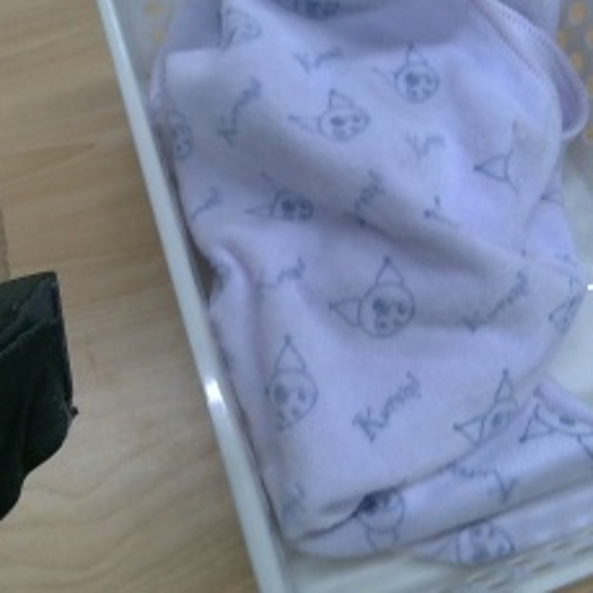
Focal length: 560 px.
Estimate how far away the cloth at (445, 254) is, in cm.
22.9
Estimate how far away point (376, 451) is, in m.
0.177
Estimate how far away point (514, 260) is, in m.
0.185
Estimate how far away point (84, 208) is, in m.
0.260
